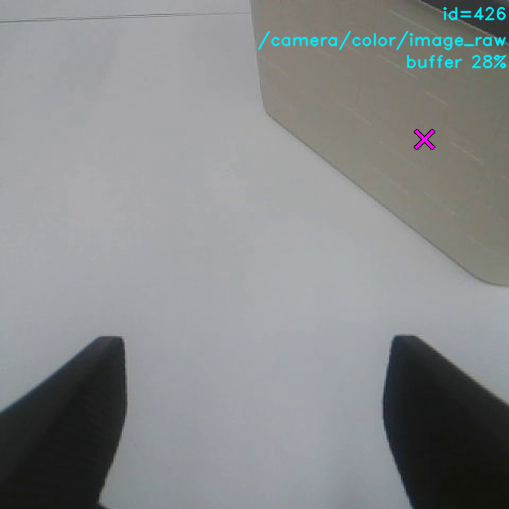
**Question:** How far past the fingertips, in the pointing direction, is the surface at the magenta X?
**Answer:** approximately 26.2 centimeters

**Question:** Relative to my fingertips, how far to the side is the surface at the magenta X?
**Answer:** 12.2 centimeters to the right

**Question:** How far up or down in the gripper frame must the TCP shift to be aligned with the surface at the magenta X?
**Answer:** 0.4 centimeters up

